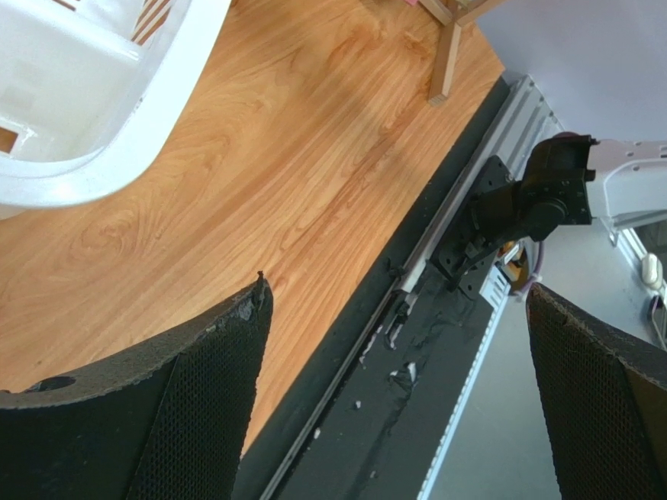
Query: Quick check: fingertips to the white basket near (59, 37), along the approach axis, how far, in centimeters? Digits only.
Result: 13.5
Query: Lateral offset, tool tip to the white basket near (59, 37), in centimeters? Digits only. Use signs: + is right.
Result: -16.1
